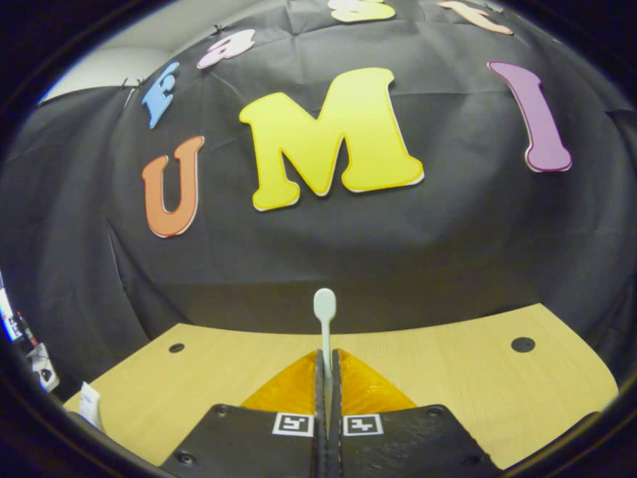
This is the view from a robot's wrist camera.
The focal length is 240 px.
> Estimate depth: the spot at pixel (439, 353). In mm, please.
approx. 329 mm
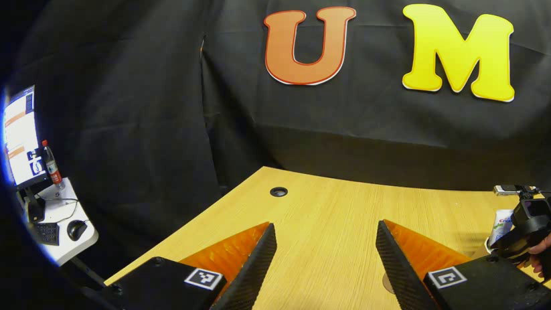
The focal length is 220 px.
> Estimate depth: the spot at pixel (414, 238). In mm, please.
approx. 100 mm
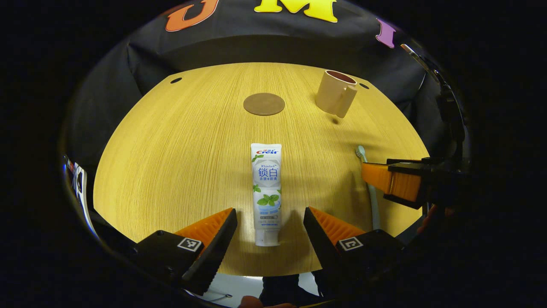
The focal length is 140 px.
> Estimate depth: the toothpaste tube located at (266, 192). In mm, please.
approx. 139 mm
